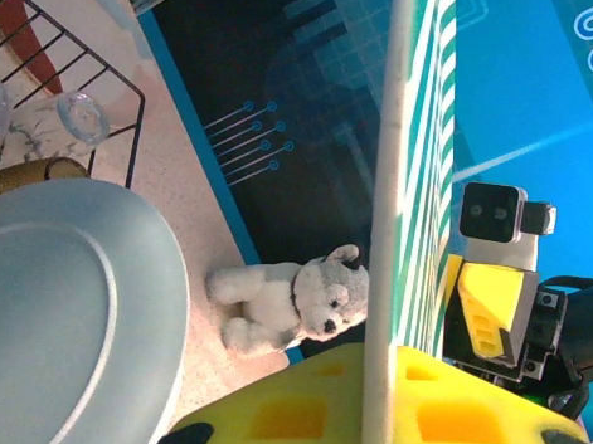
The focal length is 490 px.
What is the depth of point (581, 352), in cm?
36.0
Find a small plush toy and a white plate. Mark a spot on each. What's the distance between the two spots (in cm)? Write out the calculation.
Small plush toy: pixel (293, 302), depth ≈ 67.2 cm
White plate: pixel (78, 283), depth ≈ 29.2 cm
Offset across the image ≈ 11.9 cm
Depth offset = 67.2 - 29.2 = 38.0 cm
Total distance = sqrt(offset across the image^2 + depth offset^2) = sqrt(11.9^2 + 38.0^2) = 39.8 cm
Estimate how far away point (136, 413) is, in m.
0.256
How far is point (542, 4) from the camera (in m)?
0.711
